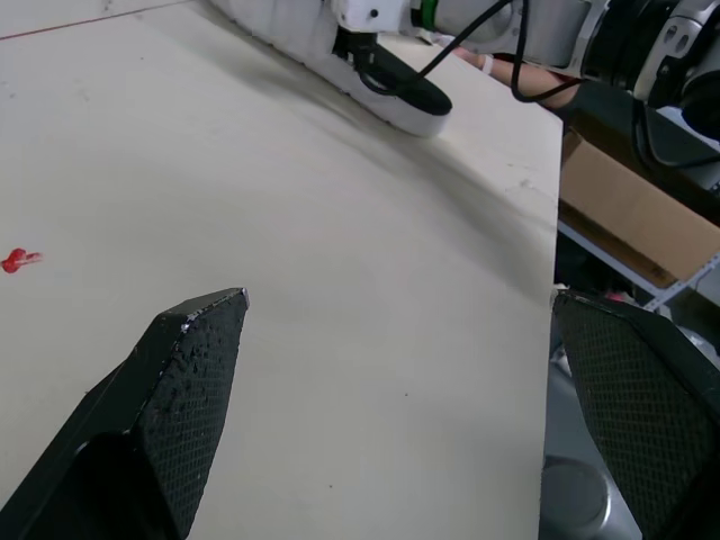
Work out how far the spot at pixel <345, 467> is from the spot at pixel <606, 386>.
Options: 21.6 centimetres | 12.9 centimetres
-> 12.9 centimetres
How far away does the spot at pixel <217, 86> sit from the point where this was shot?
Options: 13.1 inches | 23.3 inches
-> 13.1 inches
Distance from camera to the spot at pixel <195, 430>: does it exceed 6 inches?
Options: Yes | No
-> No
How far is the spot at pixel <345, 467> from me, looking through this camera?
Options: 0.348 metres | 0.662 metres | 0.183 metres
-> 0.183 metres
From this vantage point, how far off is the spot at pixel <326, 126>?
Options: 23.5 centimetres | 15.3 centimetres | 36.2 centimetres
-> 36.2 centimetres
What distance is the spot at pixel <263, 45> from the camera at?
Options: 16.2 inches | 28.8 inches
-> 16.2 inches
